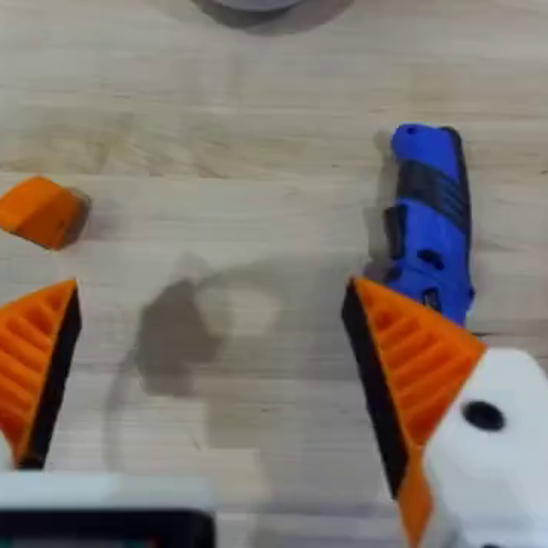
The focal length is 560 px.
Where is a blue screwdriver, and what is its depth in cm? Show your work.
Pixel: (430, 221)
Edge pixels: (384, 223), (470, 225)
Span in the image = sqrt((470 - 384)^2 + (225 - 223)^2) = 86 px
Actual span: about 5.2 cm
Distance = focal length * actual span / span in the image = 560 * 5.2 / 86 = 33.9 cm
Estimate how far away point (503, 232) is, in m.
0.383
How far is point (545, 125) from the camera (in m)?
0.389
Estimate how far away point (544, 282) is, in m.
0.379
